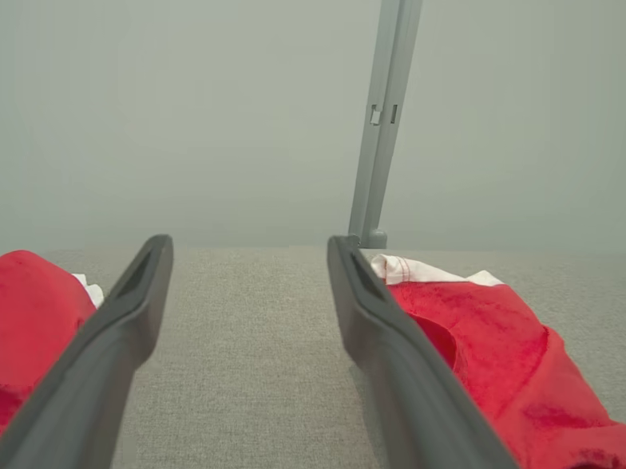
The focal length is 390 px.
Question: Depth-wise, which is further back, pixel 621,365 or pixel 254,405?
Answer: pixel 621,365

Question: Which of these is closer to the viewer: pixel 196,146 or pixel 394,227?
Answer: pixel 196,146

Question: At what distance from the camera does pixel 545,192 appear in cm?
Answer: 88.9

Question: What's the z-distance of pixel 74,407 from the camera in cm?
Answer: 5.5

